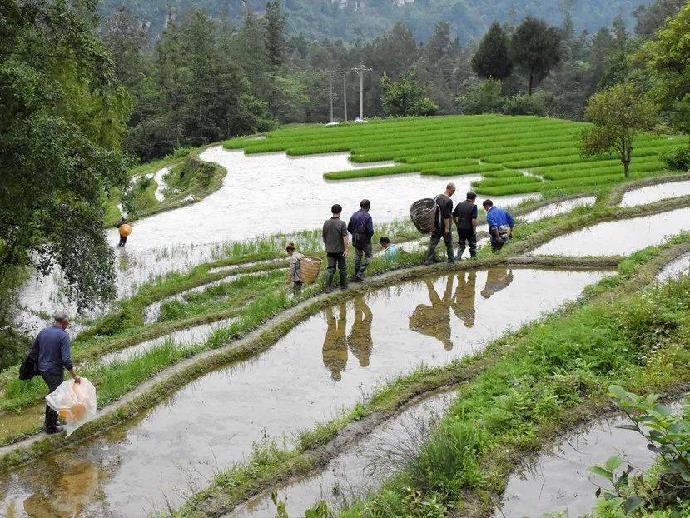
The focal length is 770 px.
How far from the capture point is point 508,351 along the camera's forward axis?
10920 mm

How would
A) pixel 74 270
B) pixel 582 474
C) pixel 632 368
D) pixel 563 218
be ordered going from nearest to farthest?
pixel 582 474 < pixel 632 368 < pixel 74 270 < pixel 563 218

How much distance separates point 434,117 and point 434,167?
93.7 feet

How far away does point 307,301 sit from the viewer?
1475 centimetres

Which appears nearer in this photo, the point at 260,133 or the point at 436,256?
the point at 436,256

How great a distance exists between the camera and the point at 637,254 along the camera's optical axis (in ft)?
51.5

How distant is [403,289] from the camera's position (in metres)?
15.7

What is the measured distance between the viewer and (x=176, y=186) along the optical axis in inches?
1825

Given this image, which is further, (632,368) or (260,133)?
(260,133)

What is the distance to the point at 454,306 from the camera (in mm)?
14554

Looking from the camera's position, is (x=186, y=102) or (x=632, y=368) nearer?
(x=632, y=368)

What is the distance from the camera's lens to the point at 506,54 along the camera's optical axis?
80.4 meters

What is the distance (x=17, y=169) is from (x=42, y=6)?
3985 millimetres

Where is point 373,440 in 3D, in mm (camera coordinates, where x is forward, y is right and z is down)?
(9009, 328, 2107)

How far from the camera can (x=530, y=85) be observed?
76.7 m

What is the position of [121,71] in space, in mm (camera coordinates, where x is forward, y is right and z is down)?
(78207, -22785, -19174)

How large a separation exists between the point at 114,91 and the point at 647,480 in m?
15.1

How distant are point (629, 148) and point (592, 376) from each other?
25432 mm

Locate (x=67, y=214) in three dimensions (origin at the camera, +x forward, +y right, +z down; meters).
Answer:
(17.03, -6.18, -0.99)

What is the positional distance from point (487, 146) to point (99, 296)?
3228cm

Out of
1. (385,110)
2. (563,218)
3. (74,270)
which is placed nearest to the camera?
(74,270)

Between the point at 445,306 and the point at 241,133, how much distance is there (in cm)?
6064

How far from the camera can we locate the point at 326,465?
8.51 metres
